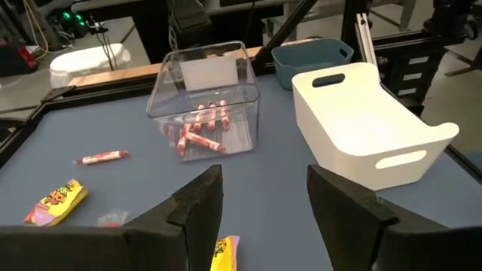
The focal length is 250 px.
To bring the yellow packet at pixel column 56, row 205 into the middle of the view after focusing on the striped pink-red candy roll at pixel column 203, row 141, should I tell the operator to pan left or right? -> left
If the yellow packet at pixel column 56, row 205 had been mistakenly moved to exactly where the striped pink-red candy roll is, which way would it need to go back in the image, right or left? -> left
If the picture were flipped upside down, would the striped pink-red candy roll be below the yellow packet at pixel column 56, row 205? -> yes
